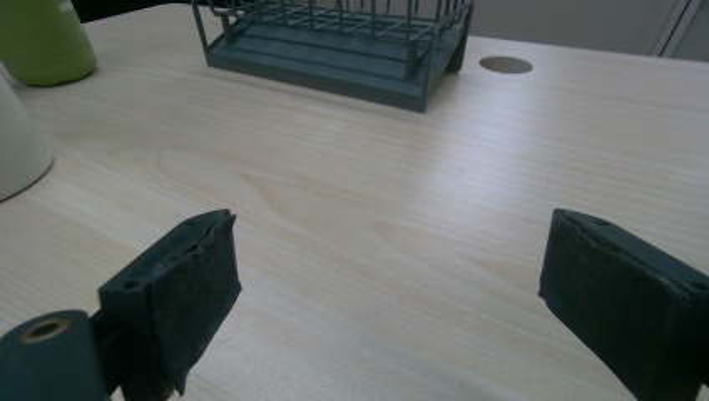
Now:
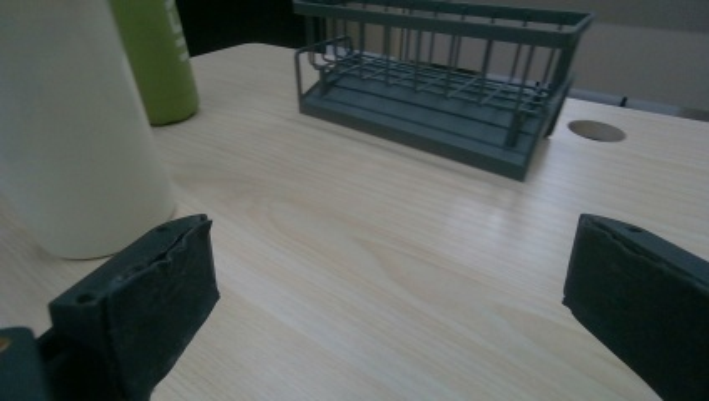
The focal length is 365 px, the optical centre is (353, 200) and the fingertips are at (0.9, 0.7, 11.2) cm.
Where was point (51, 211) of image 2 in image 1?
out of view
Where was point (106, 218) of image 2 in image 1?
out of view
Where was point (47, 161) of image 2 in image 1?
out of view
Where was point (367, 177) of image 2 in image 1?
[266, 120]
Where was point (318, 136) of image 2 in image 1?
[223, 86]
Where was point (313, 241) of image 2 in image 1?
[198, 181]
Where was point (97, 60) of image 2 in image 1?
out of view
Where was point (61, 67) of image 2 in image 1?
out of view
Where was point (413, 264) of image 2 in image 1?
[298, 194]
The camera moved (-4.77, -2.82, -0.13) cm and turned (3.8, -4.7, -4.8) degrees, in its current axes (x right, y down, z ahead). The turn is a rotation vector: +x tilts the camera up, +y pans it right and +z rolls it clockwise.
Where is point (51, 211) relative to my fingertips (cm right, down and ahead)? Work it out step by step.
Match in image 1: out of view, so can't triangulate
Estimated depth: about 18.5 cm
Right of the camera: about -15.5 cm
Down from the camera: about 0.6 cm
From the fingertips = (right, down, depth) - fingertips = (-15.5, 0.6, 18.5) - (0.9, 0.7, 11.2) = (-16.4, -0.1, 7.3) cm
Between the fingers? no
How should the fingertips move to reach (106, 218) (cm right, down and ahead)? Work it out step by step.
Match in image 1: out of view, so can't triangulate
Estimated depth: about 19.9 cm
Right of the camera = (x - centre x) * depth / focal length = (106 - 353) * 19.9 / 365 = -13.5 cm
Down from the camera = (y - centre y) * depth / focal length = (218 - 200) * 19.9 / 365 = 1.0 cm
From the fingertips = (right, down, depth) - fingertips = (-13.5, 1.0, 19.9) - (0.9, 0.7, 11.2) = (-14.4, 0.3, 8.7) cm
Between the fingers? no
